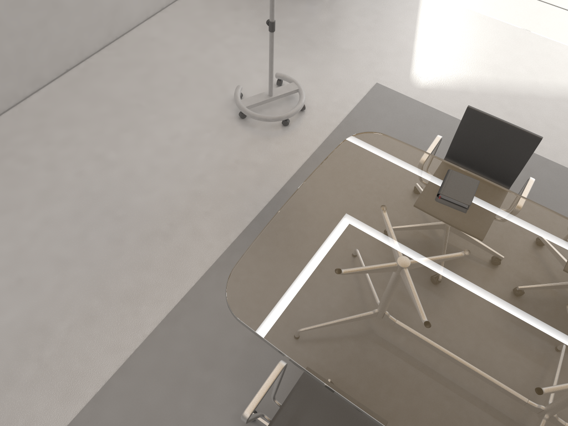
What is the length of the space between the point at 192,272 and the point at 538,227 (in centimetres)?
189

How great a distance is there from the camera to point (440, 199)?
242cm

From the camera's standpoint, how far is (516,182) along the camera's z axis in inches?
136

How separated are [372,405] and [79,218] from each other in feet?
7.27

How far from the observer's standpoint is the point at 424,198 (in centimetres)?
242

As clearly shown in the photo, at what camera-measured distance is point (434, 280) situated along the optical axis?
7.07 ft

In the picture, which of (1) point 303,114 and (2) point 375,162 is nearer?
(2) point 375,162

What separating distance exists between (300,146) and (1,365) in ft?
7.52

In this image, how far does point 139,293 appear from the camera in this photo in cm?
286

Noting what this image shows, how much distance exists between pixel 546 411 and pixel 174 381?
172 centimetres

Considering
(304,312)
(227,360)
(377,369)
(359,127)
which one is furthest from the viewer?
(359,127)

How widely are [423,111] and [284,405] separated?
262 centimetres

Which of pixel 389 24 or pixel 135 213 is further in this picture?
pixel 389 24

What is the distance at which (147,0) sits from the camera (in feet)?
14.3

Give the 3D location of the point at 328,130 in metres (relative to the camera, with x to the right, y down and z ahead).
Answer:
(0.33, -0.62, 3.70)

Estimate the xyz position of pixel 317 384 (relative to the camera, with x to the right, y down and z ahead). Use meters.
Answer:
(0.15, 0.75, 2.17)

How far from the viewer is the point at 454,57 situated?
4282 mm

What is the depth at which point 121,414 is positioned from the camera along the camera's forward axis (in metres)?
2.47

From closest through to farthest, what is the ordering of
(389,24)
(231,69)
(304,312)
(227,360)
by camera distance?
1. (304,312)
2. (227,360)
3. (231,69)
4. (389,24)

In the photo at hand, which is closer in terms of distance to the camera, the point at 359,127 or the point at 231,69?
the point at 359,127

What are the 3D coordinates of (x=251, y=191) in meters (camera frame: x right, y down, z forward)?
(-0.22, -0.15, 3.34)

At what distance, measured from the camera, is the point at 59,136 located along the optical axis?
357 centimetres

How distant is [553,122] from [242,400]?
10.3 feet
